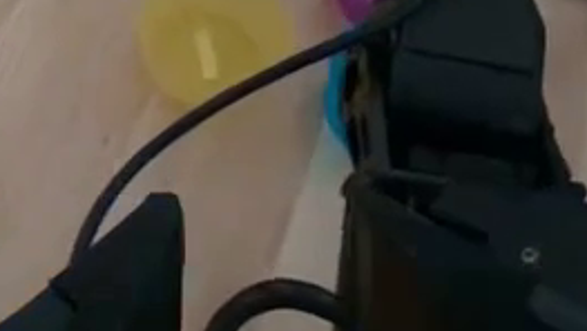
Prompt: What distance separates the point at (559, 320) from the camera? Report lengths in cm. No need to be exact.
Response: 7

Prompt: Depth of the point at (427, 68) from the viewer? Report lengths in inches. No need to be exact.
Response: 11

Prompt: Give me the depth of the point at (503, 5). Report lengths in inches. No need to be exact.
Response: 12

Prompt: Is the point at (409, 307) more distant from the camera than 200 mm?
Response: no

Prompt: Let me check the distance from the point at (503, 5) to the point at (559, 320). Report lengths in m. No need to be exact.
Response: 0.24

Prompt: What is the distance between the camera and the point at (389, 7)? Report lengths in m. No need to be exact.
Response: 0.29

